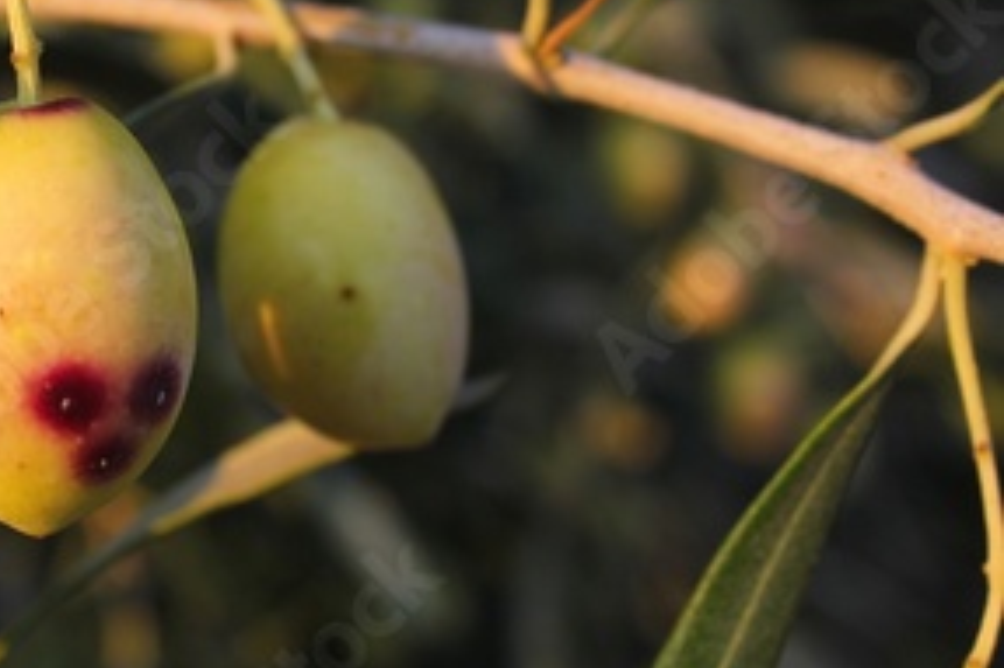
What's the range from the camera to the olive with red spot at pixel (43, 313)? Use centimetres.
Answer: 17.5
